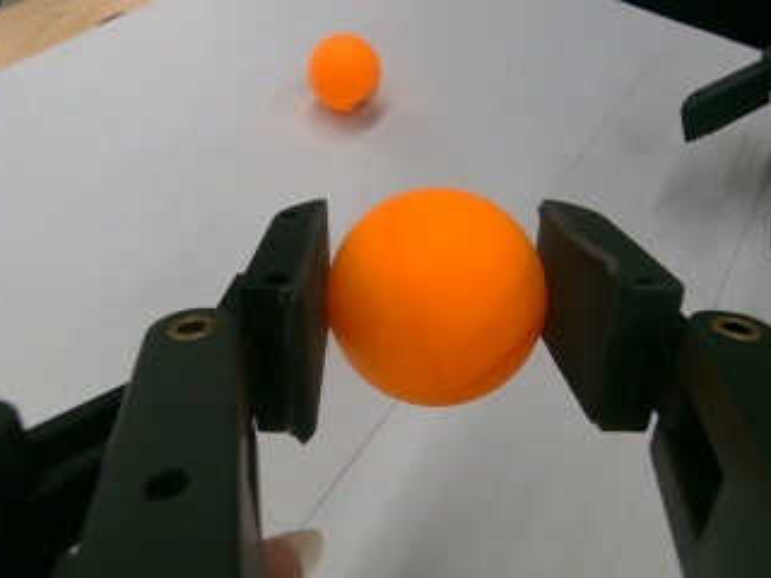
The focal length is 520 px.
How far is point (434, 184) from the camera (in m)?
0.27
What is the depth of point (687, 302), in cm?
24.2
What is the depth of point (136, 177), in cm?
26.0
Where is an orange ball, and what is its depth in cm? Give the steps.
Pixel: (345, 73)
Edge pixels: (344, 34), (344, 111)
Span in pixels = 111 - 34 = 77 px
Physical span ≈ 4.0 cm
Distance from the camera = focal length × physical span / span in pixels = 520 × 4.0 / 77 = 27.0 cm
